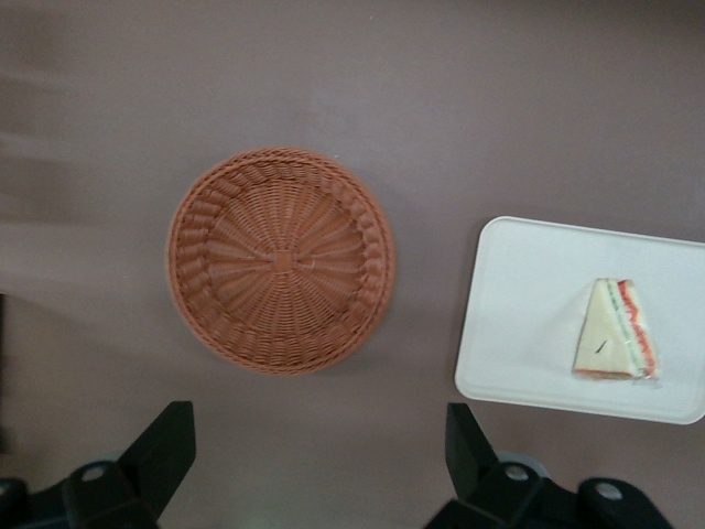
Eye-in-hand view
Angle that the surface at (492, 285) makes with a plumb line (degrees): 89
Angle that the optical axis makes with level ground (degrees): 82
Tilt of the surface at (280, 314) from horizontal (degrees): 1
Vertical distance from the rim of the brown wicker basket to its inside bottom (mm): 43
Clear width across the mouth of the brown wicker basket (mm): 275
